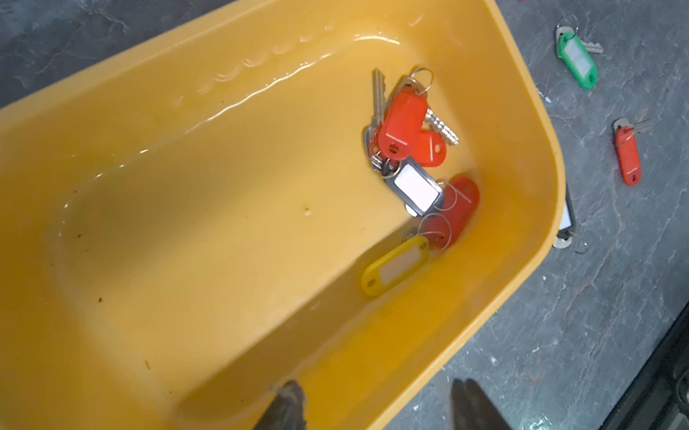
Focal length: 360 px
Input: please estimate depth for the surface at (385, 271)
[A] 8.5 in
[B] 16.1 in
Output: A
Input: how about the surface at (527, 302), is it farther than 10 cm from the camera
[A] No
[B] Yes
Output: B
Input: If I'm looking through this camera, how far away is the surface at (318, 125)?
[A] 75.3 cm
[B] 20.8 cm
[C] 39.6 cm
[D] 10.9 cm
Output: B
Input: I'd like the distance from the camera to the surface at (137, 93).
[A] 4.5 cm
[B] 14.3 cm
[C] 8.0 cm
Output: B
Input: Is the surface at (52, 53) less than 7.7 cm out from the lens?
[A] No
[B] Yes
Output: A
